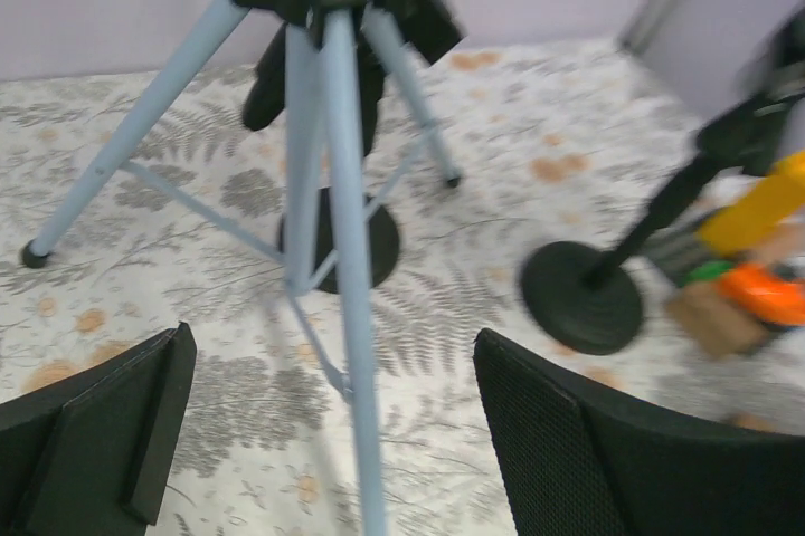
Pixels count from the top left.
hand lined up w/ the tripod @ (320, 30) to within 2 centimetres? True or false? false
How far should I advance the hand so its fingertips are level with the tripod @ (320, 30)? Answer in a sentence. Measured along the approach axis, the fingertips are short of the tripod @ (320, 30) by 92 millimetres.
